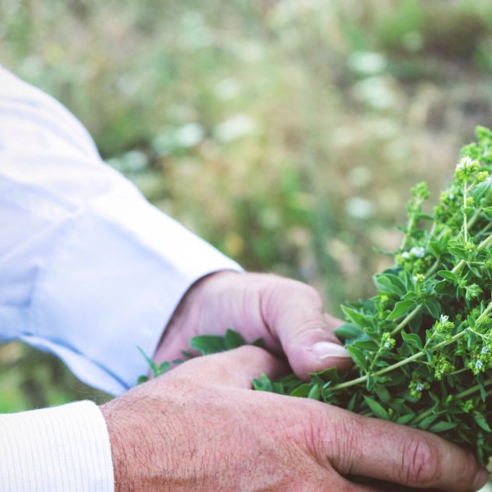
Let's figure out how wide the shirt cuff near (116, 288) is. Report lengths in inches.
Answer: 2.5
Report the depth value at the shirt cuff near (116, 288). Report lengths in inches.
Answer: 23.9
